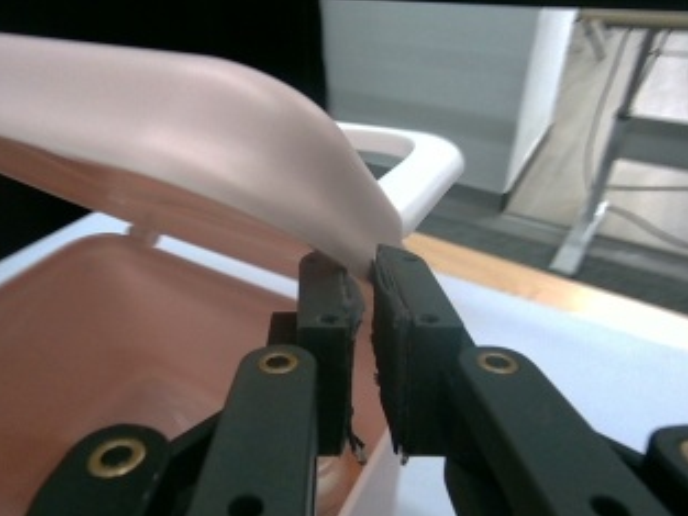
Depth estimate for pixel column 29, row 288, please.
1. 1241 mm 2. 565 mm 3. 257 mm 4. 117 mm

3. 257 mm

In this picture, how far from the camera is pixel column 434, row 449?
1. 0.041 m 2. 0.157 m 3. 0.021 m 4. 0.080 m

4. 0.080 m

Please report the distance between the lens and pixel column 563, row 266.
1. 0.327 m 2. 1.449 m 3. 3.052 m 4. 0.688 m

2. 1.449 m

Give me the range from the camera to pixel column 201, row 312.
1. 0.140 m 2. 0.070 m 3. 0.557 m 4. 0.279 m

4. 0.279 m

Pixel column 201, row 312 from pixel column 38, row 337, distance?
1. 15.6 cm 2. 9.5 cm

2. 9.5 cm

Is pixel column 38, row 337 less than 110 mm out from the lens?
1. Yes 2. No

2. No

